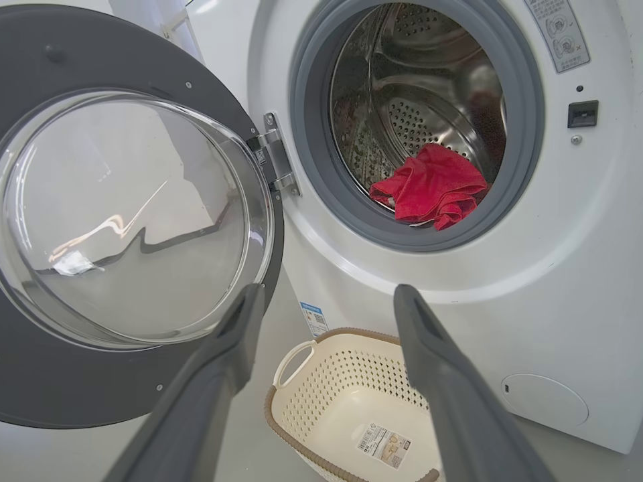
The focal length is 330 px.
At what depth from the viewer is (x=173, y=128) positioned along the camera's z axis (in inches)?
14.83

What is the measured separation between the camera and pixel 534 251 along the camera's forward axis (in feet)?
1.10

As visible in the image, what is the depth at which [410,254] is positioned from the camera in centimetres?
45.8

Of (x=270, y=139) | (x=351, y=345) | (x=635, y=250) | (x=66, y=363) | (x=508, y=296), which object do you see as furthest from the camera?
(x=351, y=345)

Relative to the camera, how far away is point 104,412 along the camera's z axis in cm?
32.7

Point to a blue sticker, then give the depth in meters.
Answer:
[313,318], 0.671 meters

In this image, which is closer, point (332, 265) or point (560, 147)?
point (560, 147)

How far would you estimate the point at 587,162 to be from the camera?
0.882 ft

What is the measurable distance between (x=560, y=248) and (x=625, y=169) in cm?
9.5

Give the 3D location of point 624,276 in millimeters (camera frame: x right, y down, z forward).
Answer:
(270, 31, 278)

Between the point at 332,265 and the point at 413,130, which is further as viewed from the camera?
the point at 413,130

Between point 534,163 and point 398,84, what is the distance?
379mm

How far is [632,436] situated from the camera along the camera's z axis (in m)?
0.35

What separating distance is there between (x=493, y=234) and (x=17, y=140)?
18.60 inches

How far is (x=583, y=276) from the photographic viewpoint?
301 millimetres

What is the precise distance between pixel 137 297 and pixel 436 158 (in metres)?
0.44

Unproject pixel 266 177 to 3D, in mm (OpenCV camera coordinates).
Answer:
(-81, -97, 491)

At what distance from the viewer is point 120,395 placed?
340 millimetres
